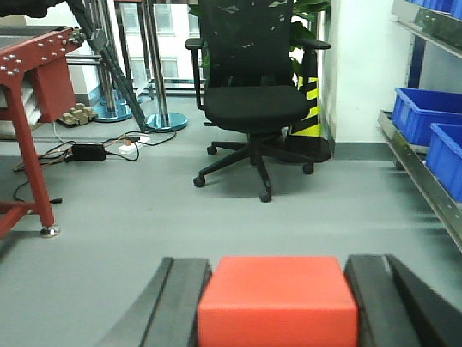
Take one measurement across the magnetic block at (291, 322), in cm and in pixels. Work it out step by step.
Physical size ≈ 3.2 cm
Endpoints: (198, 322), (357, 322)
Size in the image = 357 - 198 = 159 px
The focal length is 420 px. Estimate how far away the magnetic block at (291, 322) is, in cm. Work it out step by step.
Distance = focal length * physical size / size in the image = 420 * 3.2 / 159 = 8.5 cm
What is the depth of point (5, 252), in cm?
168.4
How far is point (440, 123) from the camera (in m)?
1.743
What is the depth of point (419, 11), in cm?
167.9
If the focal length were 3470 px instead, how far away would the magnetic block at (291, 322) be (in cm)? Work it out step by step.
Distance = focal length * physical size / size in the image = 3470 * 3.2 / 159 = 69.8 cm
